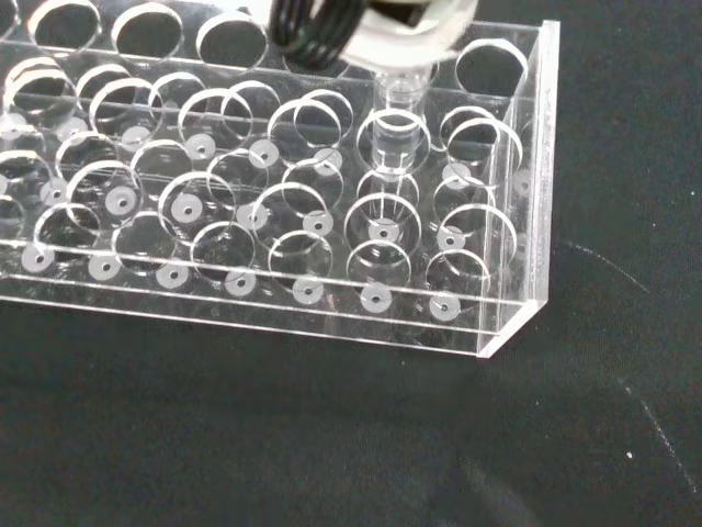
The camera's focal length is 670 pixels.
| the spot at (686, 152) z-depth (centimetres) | 25.5 |
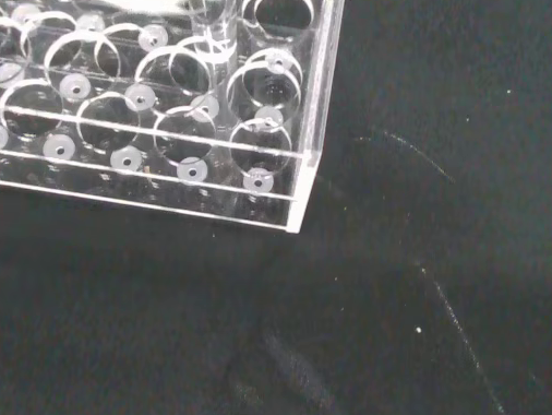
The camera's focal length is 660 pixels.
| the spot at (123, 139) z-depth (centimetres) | 23.9 |
